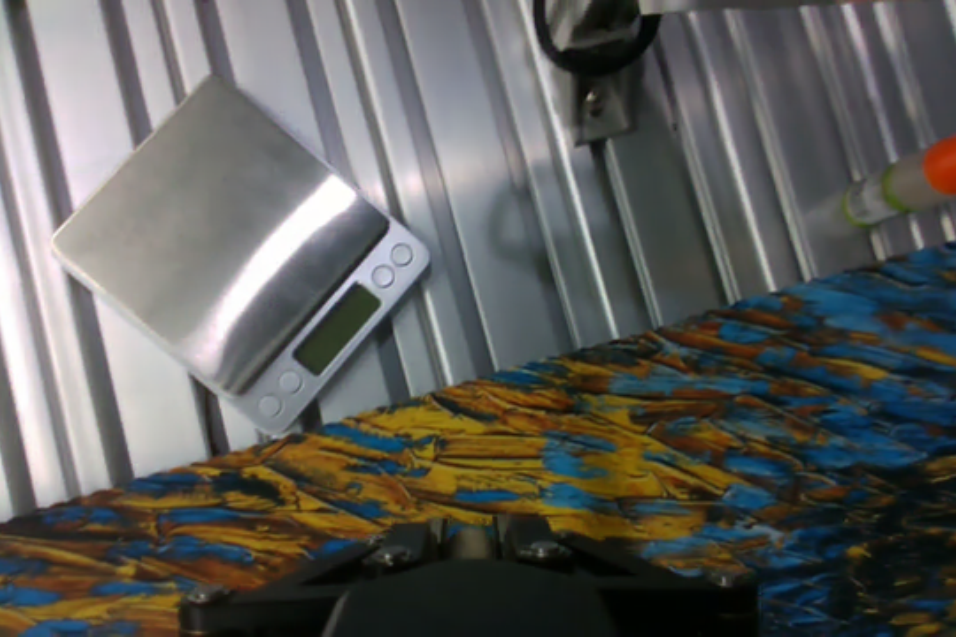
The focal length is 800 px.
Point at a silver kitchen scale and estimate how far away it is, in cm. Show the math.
Location: (227, 241)
Opposite edges: (128, 160), (354, 347)
Size in the image = √((354 - 128)² + (347 - 160)²) = 293 px
Real size ≈ 12.1 cm
Distance = focal length × real size / size in the image = 800 × 12.1 / 293 = 33.0 cm
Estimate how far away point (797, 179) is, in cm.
38.4
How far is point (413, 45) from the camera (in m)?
0.37
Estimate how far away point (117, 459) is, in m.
0.33
